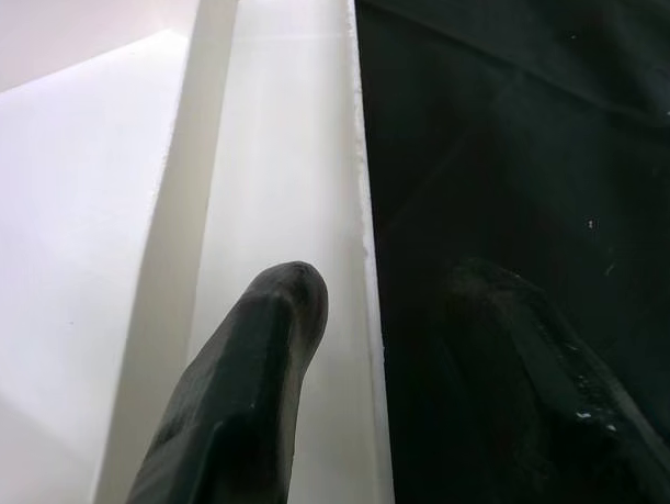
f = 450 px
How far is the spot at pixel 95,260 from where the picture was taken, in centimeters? 17.6 cm.
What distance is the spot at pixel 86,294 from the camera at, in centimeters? 17.0 cm.
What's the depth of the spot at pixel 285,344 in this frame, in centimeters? 6.7 cm.
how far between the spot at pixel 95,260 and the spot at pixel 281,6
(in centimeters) 16.0 cm.
